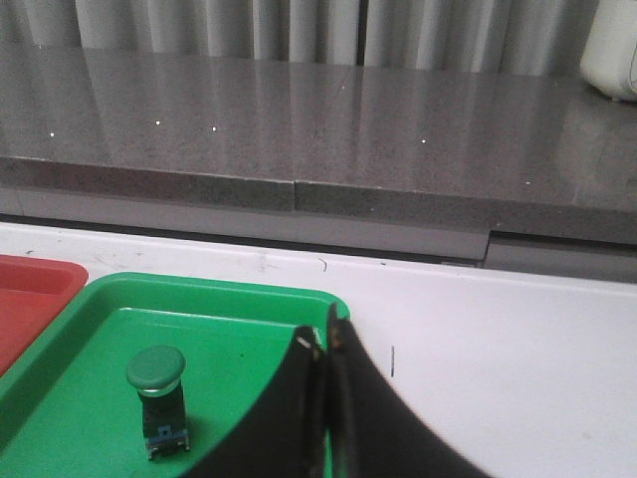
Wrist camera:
Looking through the camera, point column 450, row 157 is about sixty-two centimetres away.
The estimated depth of point column 199, row 228 from the camera is sixty-two centimetres.
Comparing point column 96, row 25 with point column 321, row 324, the object at greater depth is point column 96, row 25.
In the real scene, point column 199, row 228 and point column 321, row 324 are separated by twenty-three centimetres, point to point.
From the lens, point column 514, row 28 is about one hundred nine centimetres away.
